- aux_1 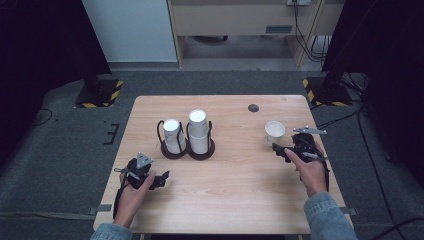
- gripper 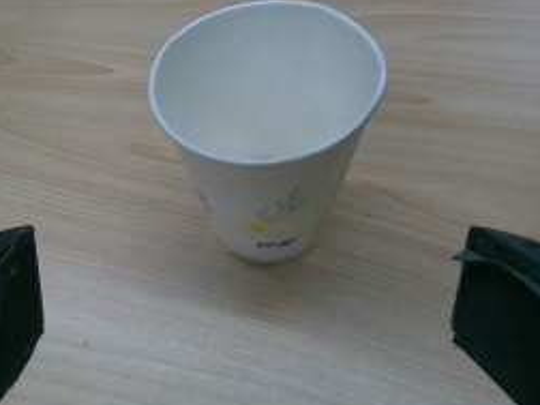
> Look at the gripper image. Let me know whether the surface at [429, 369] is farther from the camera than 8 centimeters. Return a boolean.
True
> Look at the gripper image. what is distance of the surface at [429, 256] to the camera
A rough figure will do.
20 centimeters.
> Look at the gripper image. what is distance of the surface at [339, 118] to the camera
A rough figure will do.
18 centimeters.
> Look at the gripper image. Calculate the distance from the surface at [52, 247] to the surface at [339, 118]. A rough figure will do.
14 centimeters.
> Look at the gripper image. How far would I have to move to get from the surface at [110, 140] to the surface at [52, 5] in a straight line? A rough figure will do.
14 centimeters.
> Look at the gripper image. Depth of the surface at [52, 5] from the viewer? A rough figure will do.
31 centimeters.
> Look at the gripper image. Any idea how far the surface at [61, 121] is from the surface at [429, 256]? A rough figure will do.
20 centimeters.
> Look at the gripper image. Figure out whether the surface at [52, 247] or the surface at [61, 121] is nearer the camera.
The surface at [52, 247].
